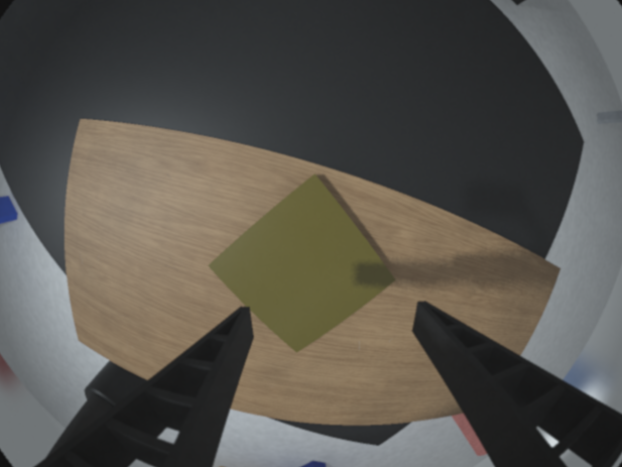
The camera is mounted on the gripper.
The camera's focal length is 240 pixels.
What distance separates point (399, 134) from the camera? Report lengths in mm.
159 millimeters
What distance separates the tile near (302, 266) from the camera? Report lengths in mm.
163 millimeters
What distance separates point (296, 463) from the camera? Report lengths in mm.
1214 millimeters
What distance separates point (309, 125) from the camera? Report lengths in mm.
154 millimeters
